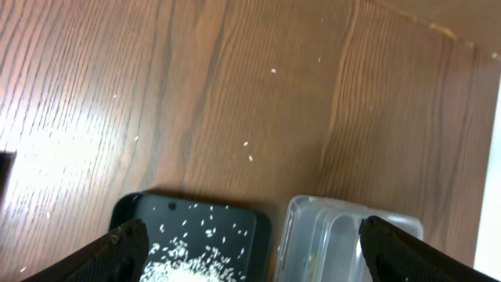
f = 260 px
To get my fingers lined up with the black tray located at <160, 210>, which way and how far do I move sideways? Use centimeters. Something like 11.5 centimeters left.
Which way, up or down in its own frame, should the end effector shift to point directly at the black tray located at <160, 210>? Shift down.
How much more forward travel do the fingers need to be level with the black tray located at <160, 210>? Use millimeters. 178 millimeters forward.
